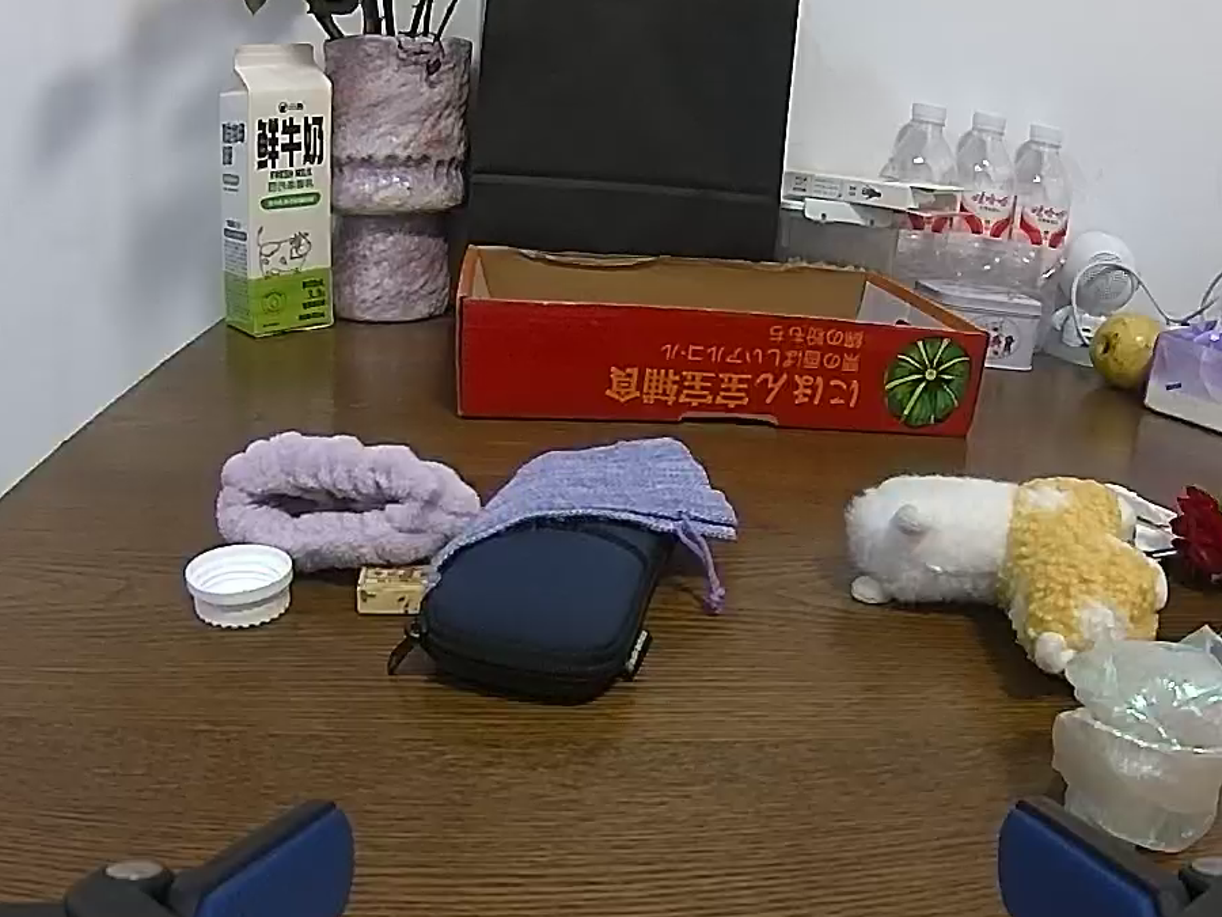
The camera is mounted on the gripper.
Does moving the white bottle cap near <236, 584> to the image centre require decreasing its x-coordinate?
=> no
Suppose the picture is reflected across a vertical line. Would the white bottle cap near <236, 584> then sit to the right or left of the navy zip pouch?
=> right
